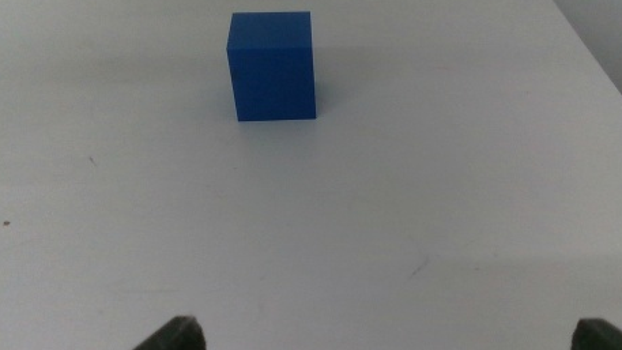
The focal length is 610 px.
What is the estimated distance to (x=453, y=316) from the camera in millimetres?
264

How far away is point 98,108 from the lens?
1.370 ft

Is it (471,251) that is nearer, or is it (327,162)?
(471,251)

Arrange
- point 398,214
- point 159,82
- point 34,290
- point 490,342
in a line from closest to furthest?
point 490,342, point 34,290, point 398,214, point 159,82

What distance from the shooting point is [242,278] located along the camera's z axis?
28.9 cm

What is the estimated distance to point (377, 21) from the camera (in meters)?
0.52

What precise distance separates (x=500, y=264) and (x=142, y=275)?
169mm

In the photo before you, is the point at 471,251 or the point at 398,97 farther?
the point at 398,97

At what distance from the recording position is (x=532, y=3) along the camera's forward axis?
0.54 meters

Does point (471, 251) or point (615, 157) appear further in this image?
point (615, 157)

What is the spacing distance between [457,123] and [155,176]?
0.616ft

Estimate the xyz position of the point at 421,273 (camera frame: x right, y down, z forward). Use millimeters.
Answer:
(52, 46, 286)

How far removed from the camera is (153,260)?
0.30 m

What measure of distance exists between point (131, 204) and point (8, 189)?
7.1 cm

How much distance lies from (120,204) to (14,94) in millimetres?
156

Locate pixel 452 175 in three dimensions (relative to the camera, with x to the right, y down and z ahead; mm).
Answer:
(81, 0, 346)

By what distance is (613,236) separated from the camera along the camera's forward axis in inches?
11.78

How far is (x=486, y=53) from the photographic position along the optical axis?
1.517ft

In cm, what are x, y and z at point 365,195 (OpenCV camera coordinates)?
(3.0, 1.1, 33.4)

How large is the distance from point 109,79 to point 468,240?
11.13 inches

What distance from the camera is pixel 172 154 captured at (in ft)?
1.22

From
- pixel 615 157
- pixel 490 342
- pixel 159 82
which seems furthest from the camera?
pixel 159 82

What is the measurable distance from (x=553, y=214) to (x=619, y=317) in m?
0.07
